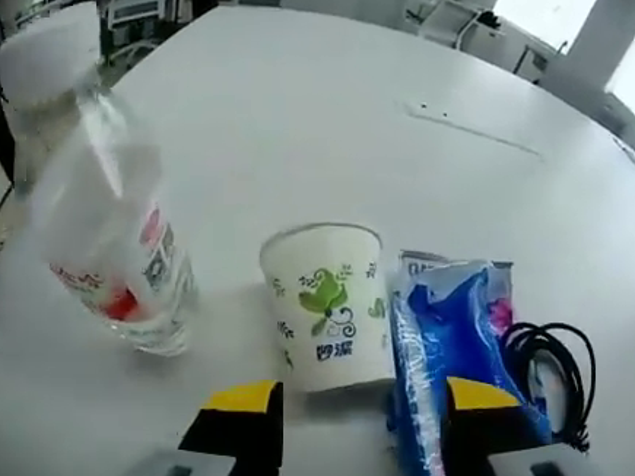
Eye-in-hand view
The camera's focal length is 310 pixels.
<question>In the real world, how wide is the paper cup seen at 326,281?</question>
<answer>5.9 centimetres.</answer>
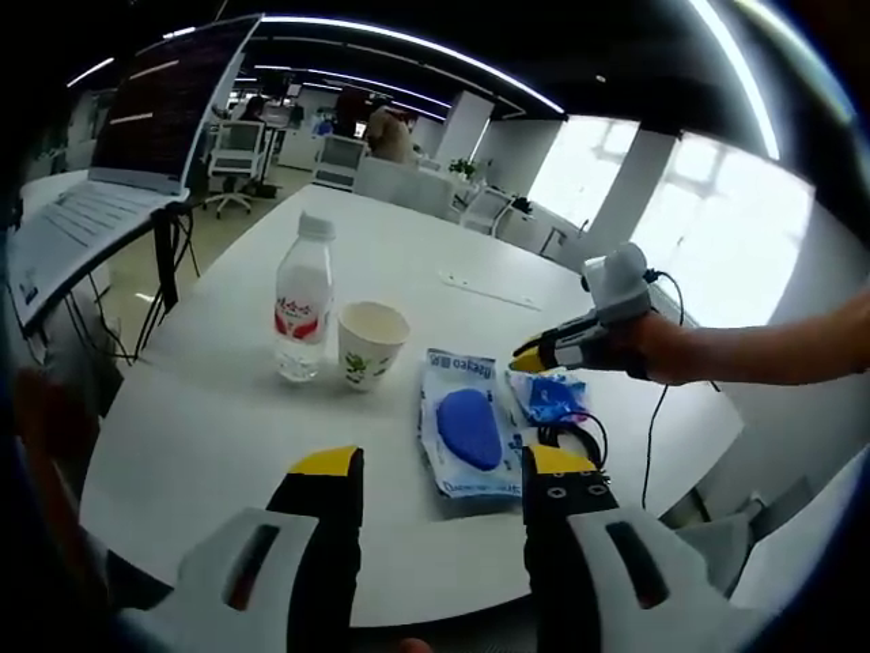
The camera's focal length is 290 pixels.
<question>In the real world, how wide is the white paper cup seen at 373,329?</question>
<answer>6.2 centimetres.</answer>
